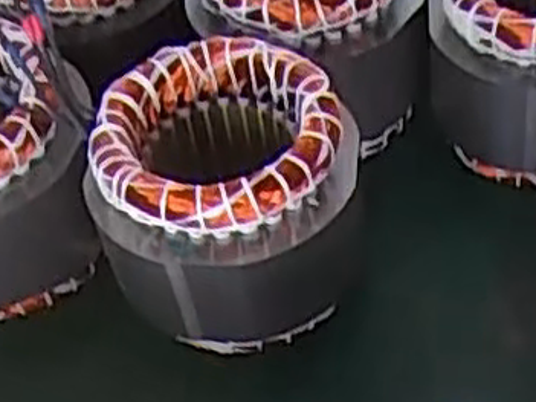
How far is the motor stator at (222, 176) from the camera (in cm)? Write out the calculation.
Opposite edges: (222, 37), (222, 354)
True size ~ 18.0 cm
Size in pixels = 354 - 37 = 317 px
Focal length ~ 1050 px
Distance from the camera = focal length * true size / size in pixels = 1050 * 18.0 / 317 = 59.6 cm
